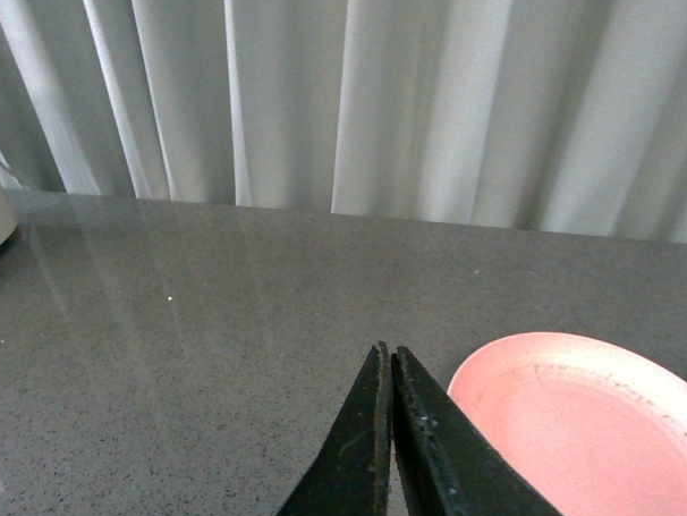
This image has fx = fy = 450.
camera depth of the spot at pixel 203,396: 39 centimetres.
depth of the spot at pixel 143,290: 53 centimetres.
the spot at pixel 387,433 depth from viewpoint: 7 centimetres.
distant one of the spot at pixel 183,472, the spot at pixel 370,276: The spot at pixel 370,276.
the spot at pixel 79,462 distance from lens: 34 centimetres.
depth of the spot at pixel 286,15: 54 centimetres.
